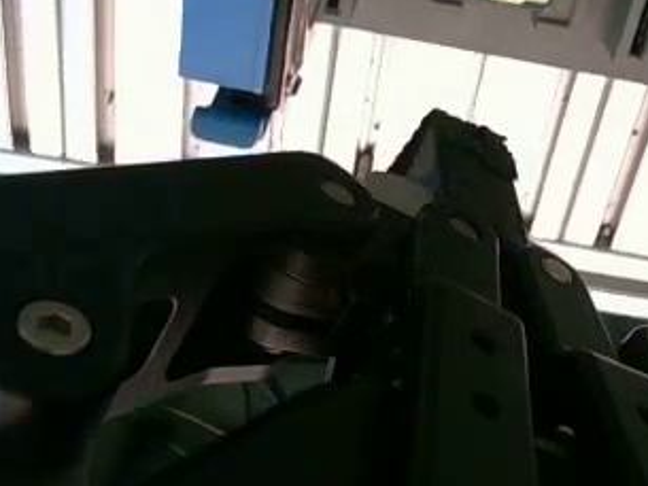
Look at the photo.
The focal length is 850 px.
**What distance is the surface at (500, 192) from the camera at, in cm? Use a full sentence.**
In camera coordinates, the surface at (500, 192) has a depth of 14.8 centimeters.

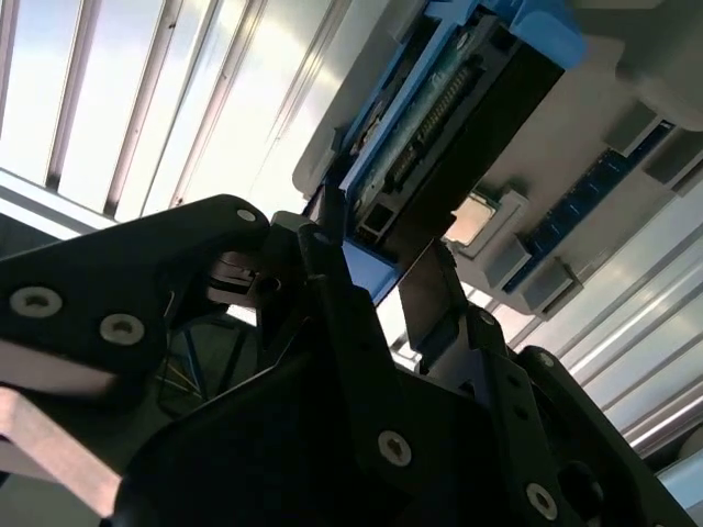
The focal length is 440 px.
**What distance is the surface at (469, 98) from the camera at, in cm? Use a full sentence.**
In camera coordinates, the surface at (469, 98) has a depth of 11.0 centimeters.

